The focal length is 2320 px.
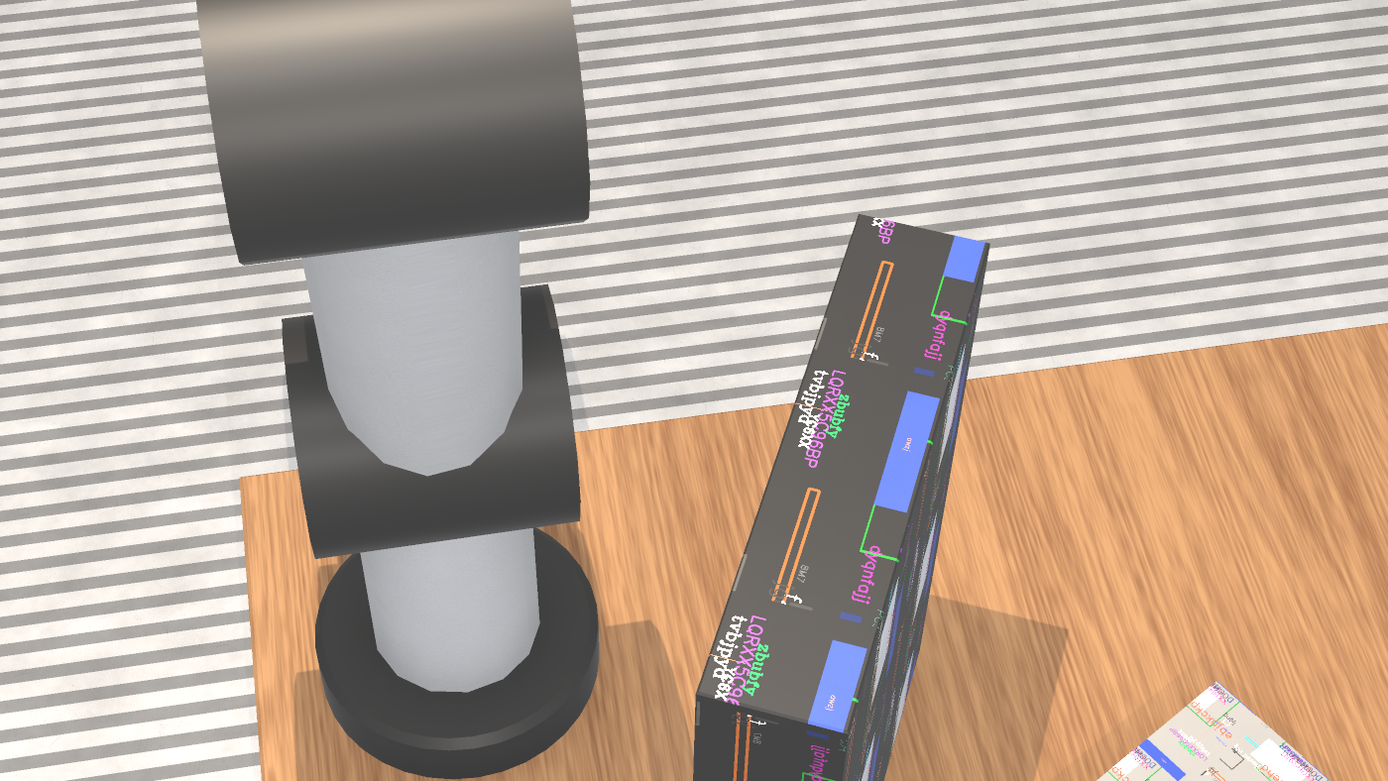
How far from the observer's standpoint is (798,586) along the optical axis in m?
0.791

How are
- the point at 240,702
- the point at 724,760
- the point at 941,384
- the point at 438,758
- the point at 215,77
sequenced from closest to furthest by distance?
1. the point at 215,77
2. the point at 724,760
3. the point at 941,384
4. the point at 438,758
5. the point at 240,702

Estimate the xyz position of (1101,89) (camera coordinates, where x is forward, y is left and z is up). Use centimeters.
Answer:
(239.4, -42.1, 31.0)

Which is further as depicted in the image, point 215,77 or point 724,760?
point 724,760

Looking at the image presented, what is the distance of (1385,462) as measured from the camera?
119.7cm

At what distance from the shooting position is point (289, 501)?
46.13 inches

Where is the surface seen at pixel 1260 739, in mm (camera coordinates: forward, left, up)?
(1070, -261, -161)

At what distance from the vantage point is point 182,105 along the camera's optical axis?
2.360m

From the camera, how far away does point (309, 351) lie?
92.4 centimetres

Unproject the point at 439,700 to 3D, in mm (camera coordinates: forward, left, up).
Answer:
(1062, 116, -142)

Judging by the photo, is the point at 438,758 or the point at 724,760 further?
the point at 438,758

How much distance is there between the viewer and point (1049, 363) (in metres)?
2.169

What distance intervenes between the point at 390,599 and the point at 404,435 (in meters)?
0.150

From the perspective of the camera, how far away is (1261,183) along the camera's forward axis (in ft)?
7.595

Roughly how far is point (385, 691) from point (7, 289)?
1272mm

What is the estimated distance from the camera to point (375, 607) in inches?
40.96

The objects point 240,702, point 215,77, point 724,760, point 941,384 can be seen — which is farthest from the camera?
point 240,702

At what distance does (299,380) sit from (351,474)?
0.042 m

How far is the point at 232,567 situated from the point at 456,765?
0.998m

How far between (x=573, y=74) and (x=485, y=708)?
442mm

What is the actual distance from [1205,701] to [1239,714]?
0.055ft

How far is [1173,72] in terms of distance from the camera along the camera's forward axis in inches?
94.91

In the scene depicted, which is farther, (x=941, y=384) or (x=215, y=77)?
(x=941, y=384)
